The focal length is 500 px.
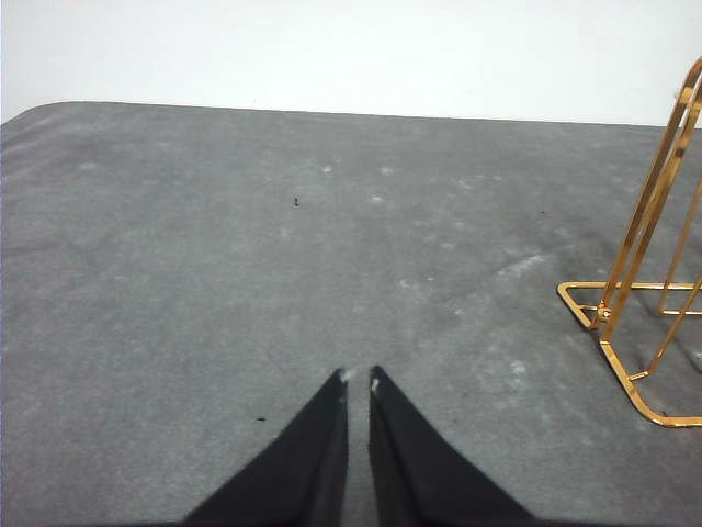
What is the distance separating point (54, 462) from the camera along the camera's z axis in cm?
22.7

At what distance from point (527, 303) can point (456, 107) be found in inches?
16.90

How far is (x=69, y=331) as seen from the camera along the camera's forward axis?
300 millimetres

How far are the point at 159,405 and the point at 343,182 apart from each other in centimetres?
30.4

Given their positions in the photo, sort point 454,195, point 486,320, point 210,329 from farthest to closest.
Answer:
point 454,195
point 486,320
point 210,329

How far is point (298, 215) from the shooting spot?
1.443 feet

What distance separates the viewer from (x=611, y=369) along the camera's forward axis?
30.2 cm

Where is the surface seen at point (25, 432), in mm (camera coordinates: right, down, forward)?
(-160, 81, 240)

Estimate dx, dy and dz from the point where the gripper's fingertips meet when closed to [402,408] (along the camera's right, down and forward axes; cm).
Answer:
(0.8, -0.1, -2.4)

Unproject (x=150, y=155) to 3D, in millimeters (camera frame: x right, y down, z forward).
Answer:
(-221, -115, 532)

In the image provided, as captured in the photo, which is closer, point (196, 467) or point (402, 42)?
point (196, 467)

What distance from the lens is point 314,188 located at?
19.30 inches

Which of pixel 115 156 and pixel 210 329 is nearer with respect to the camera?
pixel 210 329

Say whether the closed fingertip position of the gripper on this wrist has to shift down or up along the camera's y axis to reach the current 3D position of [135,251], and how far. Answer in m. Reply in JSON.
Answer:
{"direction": "up", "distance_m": 0.039}

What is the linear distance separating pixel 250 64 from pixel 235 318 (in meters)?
0.453

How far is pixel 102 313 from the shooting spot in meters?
0.315

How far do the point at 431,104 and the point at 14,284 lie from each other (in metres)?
0.546

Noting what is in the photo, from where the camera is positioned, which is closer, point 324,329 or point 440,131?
point 324,329

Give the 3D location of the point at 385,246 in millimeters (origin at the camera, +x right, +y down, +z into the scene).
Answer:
(21, -14, 405)

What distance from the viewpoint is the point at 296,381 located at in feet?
0.909

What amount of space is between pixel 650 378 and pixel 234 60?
0.590 m

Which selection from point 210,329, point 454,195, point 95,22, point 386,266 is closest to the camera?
point 210,329

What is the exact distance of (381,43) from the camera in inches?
25.55

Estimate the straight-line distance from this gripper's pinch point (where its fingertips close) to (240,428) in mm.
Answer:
149

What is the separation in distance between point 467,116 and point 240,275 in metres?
0.478

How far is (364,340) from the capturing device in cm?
30.9

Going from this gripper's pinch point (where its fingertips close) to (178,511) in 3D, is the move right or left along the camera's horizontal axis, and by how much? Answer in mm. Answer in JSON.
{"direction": "left", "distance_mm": 78}
